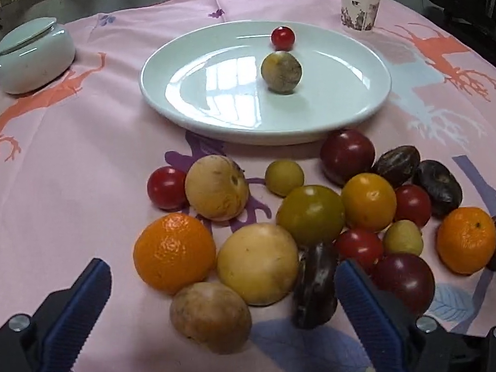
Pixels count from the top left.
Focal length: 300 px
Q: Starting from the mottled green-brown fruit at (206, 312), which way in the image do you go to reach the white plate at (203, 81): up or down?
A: up
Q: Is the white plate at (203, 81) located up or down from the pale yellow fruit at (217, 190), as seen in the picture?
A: up
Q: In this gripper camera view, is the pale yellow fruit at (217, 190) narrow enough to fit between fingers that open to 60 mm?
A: yes
